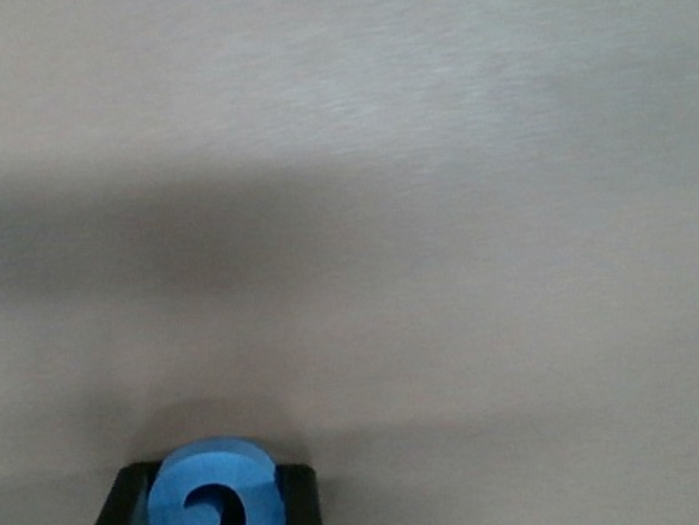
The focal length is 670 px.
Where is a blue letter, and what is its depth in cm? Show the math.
Position in the image: (212, 512)
Edge pixels: (151, 524), (282, 498)
Apparent size = √((282 - 151)² + (524 - 498)²) = 134 px
True size ≈ 3.0 cm
Depth = focal length × true size / apparent size = 670 × 3.0 / 134 = 15.0 cm
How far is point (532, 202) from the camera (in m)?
0.15
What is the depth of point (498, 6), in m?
0.14
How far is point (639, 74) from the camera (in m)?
0.14
